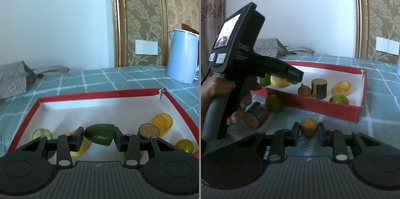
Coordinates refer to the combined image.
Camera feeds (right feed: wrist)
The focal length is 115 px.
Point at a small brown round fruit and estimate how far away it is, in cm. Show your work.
Pixel: (308, 126)
Edge pixels: (308, 117), (308, 137)
Apparent size = 137 − 117 = 20 px
Real size ≈ 2.4 cm
Depth = focal length × real size ÷ apparent size = 115 × 2.4 ÷ 20 = 13.8 cm
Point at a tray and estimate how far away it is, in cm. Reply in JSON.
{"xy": [327, 107], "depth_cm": 18.9}
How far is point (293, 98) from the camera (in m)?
0.213
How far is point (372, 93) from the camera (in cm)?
26.4
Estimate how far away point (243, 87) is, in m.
0.145
